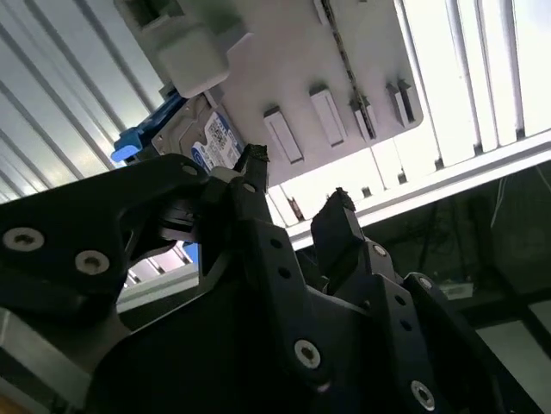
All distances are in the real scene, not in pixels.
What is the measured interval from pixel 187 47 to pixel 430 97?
0.804ft

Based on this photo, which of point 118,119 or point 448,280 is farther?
point 448,280

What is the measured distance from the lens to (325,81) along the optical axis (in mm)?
307

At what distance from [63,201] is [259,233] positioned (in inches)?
1.78

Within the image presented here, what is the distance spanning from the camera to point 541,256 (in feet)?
4.80

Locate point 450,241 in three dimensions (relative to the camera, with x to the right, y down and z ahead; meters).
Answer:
(0.737, 0.152, 1.416)

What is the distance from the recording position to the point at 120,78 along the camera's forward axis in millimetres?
317

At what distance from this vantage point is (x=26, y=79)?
0.32 meters

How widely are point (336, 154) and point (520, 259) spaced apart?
1537mm

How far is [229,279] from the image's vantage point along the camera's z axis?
0.09 metres

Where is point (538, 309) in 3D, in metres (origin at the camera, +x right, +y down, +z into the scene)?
(1.217, 0.476, 1.553)

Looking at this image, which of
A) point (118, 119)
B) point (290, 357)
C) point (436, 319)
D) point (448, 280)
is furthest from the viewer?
point (448, 280)

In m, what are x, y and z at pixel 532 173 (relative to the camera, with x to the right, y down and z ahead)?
(0.966, -0.118, 1.262)

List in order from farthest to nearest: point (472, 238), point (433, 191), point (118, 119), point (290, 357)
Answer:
point (472, 238)
point (433, 191)
point (118, 119)
point (290, 357)

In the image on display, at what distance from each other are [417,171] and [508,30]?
143mm

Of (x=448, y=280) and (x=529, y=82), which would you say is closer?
(x=529, y=82)

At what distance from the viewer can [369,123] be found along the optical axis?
0.997 feet

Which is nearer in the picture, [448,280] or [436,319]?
[436,319]

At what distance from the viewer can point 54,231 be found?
6.5 cm

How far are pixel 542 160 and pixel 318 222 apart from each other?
32.9 centimetres

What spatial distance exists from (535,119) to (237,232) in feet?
1.19

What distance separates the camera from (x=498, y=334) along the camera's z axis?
1.55 metres

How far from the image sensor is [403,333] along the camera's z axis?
0.08m
